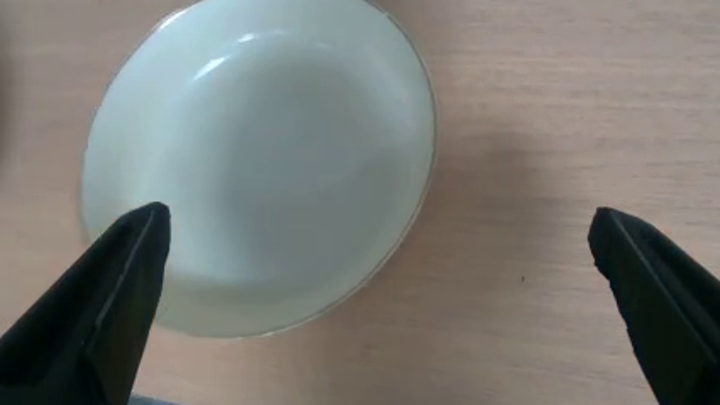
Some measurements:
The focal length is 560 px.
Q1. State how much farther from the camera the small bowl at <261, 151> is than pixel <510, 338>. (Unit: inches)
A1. 2 inches

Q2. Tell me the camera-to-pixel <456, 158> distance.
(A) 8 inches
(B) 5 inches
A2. A

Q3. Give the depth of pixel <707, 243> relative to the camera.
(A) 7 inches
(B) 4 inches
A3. A

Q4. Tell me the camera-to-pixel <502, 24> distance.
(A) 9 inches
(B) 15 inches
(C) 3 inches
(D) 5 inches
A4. A

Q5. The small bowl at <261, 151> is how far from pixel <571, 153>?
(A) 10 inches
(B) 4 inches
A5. B

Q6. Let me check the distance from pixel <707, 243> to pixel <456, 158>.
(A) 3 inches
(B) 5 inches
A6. A

